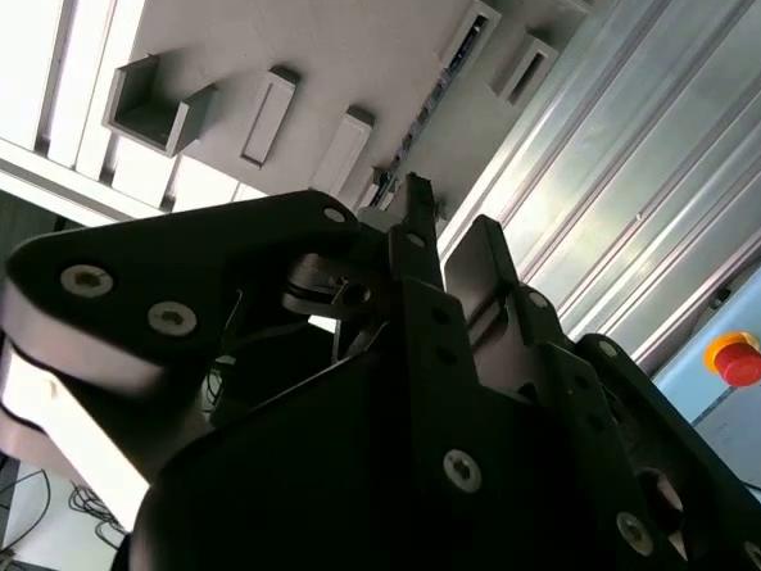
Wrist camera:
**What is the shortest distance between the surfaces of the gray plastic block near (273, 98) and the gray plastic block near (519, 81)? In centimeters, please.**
11 cm.

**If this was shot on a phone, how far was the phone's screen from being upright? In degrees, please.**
57 degrees.

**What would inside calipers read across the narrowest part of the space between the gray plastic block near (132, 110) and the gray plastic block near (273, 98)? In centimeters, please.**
2 cm.

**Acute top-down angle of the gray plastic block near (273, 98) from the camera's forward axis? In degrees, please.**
24 degrees.

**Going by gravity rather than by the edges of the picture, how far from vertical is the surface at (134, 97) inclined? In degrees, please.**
3 degrees.

